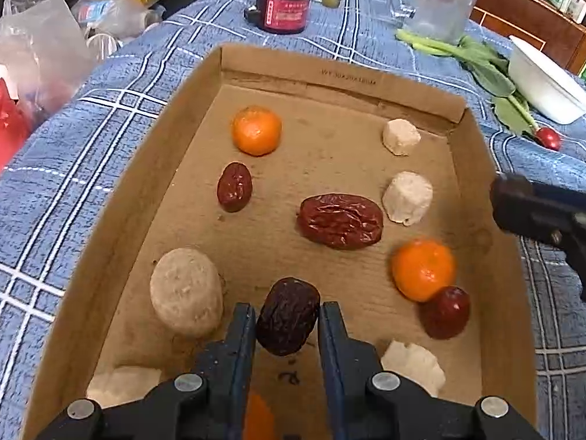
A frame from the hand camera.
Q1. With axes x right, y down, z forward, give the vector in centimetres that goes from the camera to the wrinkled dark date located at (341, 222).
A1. (2.8, 0.2, 17.9)

